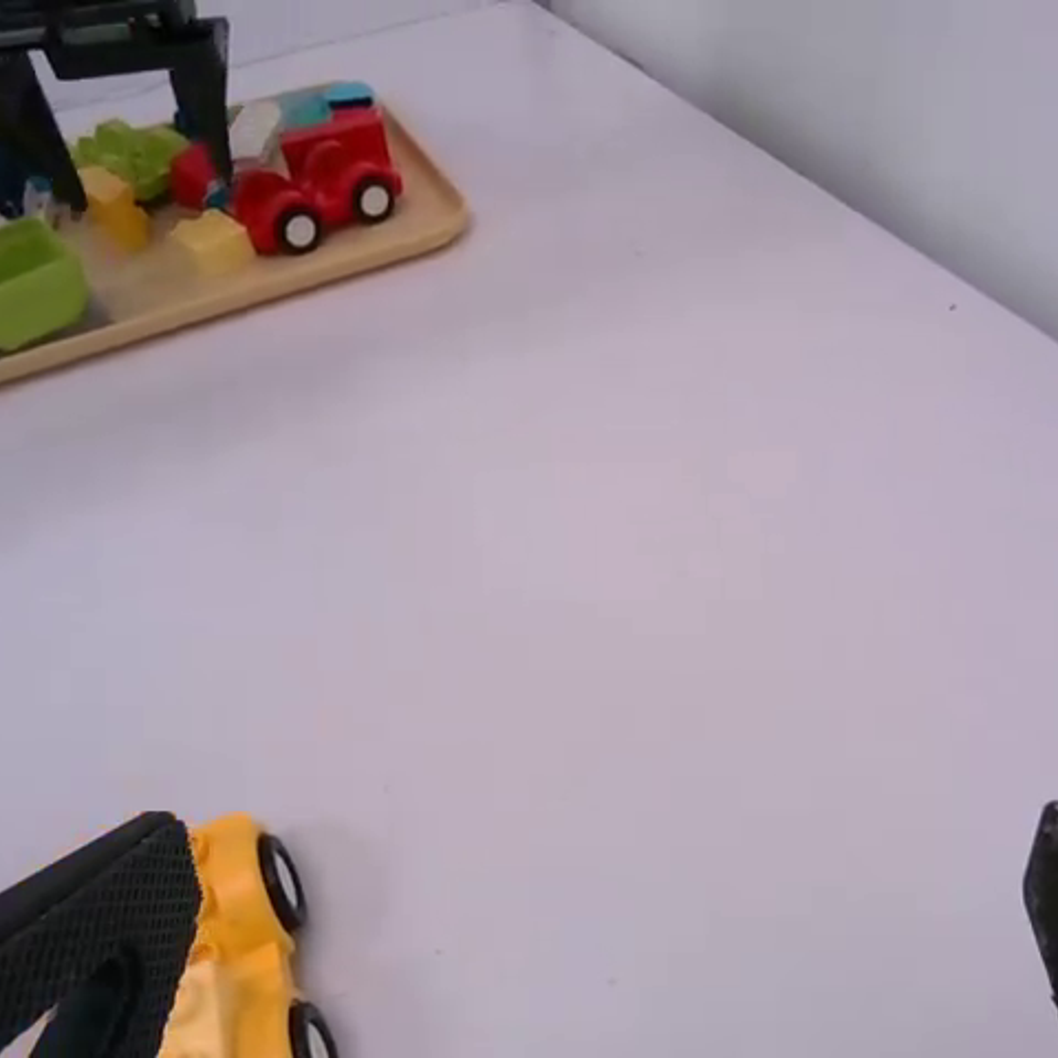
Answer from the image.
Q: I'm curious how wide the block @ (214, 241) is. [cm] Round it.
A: Approx. 3 centimeters
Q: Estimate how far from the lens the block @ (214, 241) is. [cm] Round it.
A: Approx. 48 centimeters
